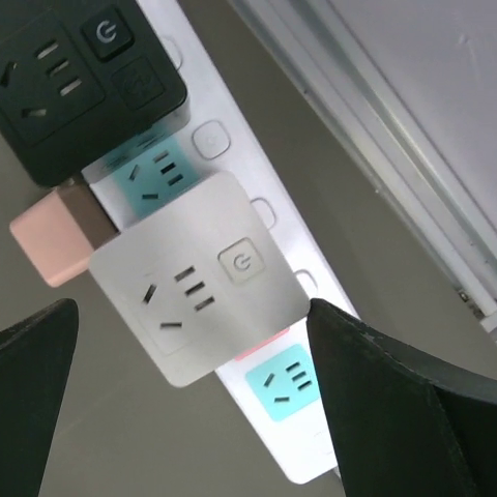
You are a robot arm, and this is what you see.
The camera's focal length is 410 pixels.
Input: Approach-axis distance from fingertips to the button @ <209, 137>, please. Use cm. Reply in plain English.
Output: Along the tool axis, the button @ <209, 137> sits beyond the tool tip by 8.0 centimeters.
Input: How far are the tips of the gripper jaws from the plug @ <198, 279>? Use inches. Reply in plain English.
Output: Measured at the fingertips, my distance to the plug @ <198, 279> is 0.6 inches.
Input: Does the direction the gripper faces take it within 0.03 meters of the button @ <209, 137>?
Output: Yep.
